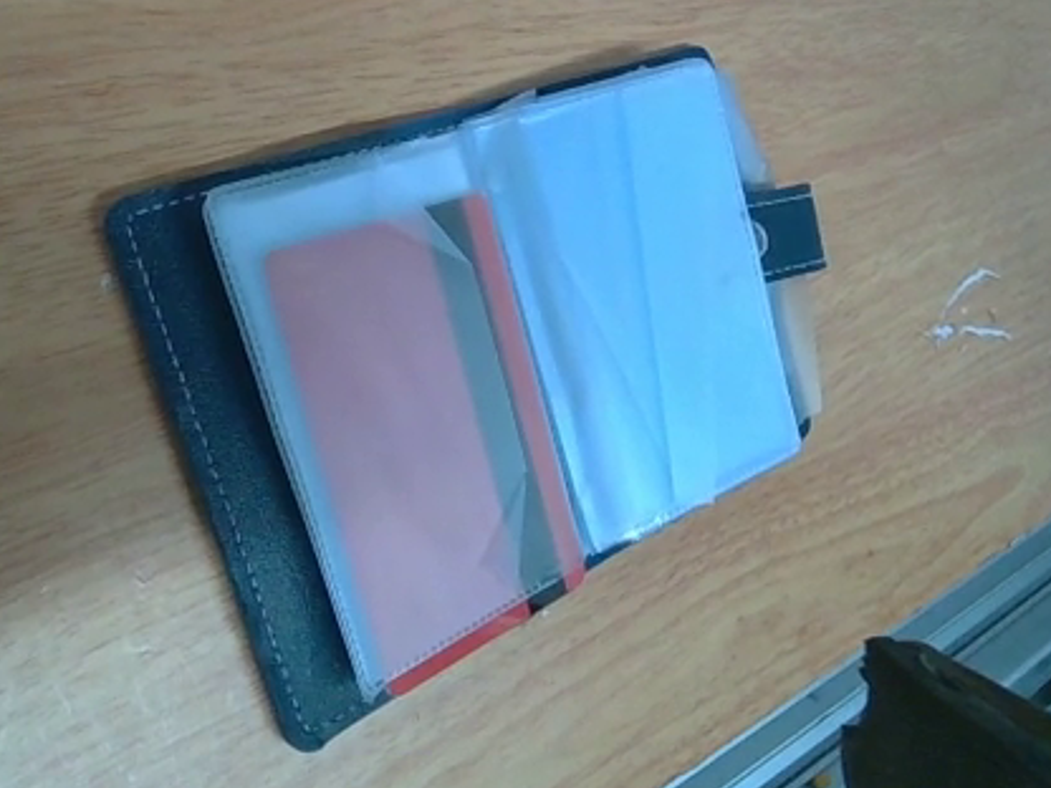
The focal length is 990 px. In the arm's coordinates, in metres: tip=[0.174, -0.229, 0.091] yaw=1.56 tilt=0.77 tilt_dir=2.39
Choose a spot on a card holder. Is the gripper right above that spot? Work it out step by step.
Card holder: pixel (445, 251)
Going straight down, the gripper lands at: (117, 578)
Offset right in the image ~ 0.059 m
Offset up in the image ~ 0.060 m
Image right, in the arm's axes = (cos(yaw), sin(yaw)) = (cos(1.56), sin(1.56)) = (0.011, 1.000)
Image up, in the arm's axes = (-sin(yaw), cos(yaw)) = (-1.000, 0.011)
Move = offset right * image right + offset up * image up = 0.059 * (0.011, 1.000) + 0.060 * (-1.000, 0.011) = (-0.059, 0.060) m
Target = tip + move = (0.174, -0.229) + (-0.059, 0.060) = (0.115, -0.169) m
Distance to move = sqrt((-0.059)**2 + 0.060**2) = 0.084 m
Lined up (within 0.02 m)? 0.084 >= 0.02, so no
